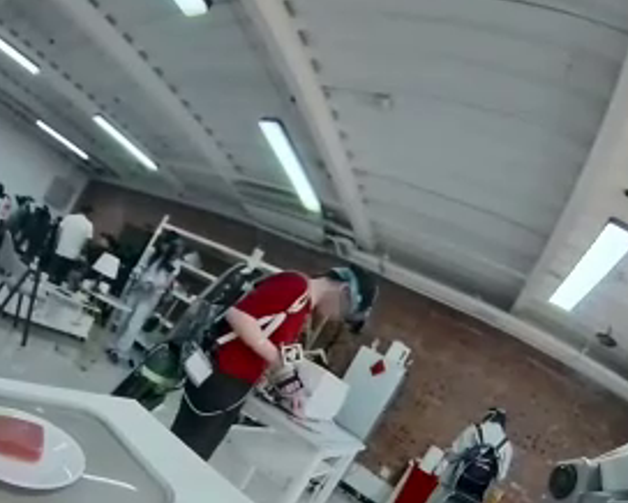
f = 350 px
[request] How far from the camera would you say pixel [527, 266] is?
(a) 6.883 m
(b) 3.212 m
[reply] (b)
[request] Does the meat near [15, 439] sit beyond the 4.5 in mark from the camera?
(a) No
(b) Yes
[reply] (b)
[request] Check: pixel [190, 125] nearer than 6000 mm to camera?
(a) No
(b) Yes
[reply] (b)
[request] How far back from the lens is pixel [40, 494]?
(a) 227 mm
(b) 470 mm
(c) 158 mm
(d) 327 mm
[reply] (a)
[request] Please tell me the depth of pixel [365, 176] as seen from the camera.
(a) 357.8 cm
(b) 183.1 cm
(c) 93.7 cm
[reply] (a)
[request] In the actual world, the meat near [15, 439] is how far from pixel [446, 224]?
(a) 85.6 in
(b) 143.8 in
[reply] (b)
